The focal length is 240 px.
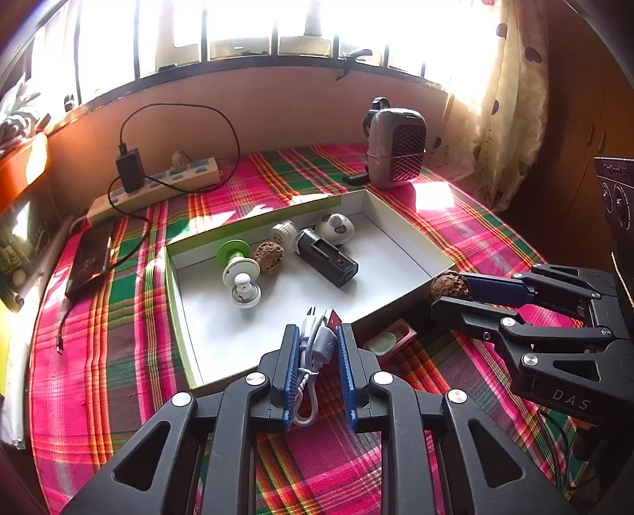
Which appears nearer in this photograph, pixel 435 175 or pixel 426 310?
pixel 426 310

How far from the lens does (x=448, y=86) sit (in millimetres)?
518

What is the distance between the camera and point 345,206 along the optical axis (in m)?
0.29

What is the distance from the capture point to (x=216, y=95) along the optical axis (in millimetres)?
357

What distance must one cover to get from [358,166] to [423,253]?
276mm

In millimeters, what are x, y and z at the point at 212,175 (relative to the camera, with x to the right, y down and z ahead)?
(-171, -155, 355)

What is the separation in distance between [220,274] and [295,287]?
2.97 inches

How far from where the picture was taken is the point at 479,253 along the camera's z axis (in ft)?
0.91

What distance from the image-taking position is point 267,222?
9.83 inches

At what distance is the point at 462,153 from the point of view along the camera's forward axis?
0.61m

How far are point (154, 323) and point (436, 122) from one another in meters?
0.84

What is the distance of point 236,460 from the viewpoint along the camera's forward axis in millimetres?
44

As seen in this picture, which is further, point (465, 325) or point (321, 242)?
point (321, 242)

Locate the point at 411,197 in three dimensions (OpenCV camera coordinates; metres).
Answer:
(0.157, -0.119, 0.370)

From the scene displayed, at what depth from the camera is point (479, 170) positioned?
2.075 ft

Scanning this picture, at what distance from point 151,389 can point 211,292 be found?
0.346 feet

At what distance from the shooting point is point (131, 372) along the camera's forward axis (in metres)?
0.15

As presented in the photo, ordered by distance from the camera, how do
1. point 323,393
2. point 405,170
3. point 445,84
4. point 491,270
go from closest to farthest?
point 323,393
point 491,270
point 405,170
point 445,84

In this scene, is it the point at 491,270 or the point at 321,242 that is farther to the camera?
the point at 491,270

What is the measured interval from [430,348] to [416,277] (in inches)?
3.16

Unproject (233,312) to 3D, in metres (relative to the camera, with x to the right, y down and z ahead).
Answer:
(-0.071, 0.037, 0.199)

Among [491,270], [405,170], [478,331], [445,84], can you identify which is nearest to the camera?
[478,331]

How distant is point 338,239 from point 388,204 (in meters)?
0.14
